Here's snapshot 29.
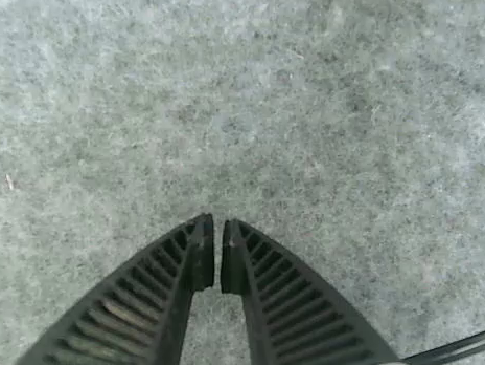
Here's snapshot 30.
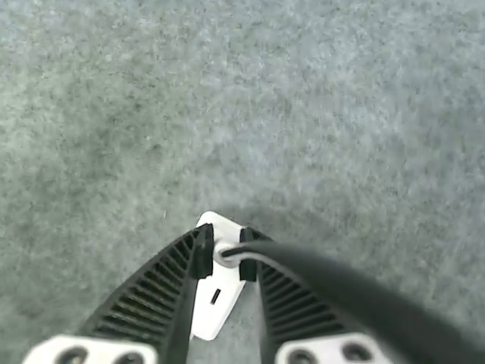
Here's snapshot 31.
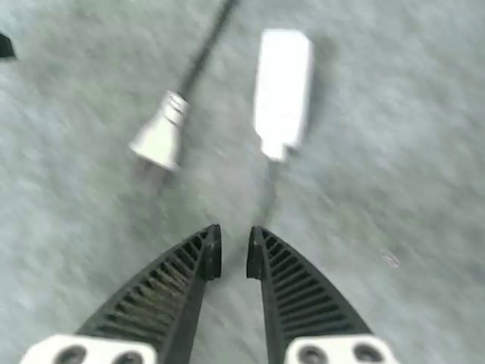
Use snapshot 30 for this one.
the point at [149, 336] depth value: 8.1 centimeters
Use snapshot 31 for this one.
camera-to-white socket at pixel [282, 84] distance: 18.1 centimeters
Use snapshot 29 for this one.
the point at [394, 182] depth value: 14.1 centimeters
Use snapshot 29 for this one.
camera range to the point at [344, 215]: 13.9 centimeters
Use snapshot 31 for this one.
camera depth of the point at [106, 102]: 22.1 centimeters
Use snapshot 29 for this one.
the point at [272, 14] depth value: 13.8 centimeters
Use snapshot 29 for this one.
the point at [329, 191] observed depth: 13.9 centimeters
